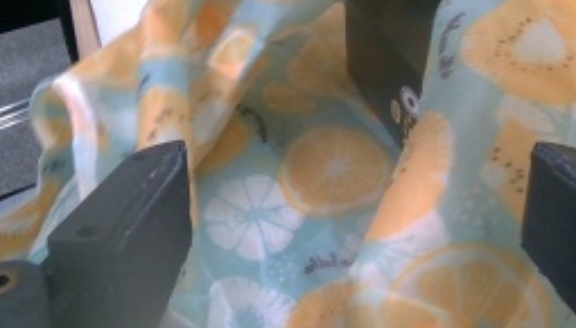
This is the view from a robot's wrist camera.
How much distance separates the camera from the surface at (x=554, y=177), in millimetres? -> 86 millimetres
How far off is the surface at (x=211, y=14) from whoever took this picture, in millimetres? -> 209 millimetres
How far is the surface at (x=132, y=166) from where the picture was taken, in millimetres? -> 94 millimetres
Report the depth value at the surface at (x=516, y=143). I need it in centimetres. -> 13.4 centimetres
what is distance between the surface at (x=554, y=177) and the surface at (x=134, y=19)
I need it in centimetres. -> 31.9 centimetres
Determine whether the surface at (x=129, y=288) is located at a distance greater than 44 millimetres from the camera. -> yes
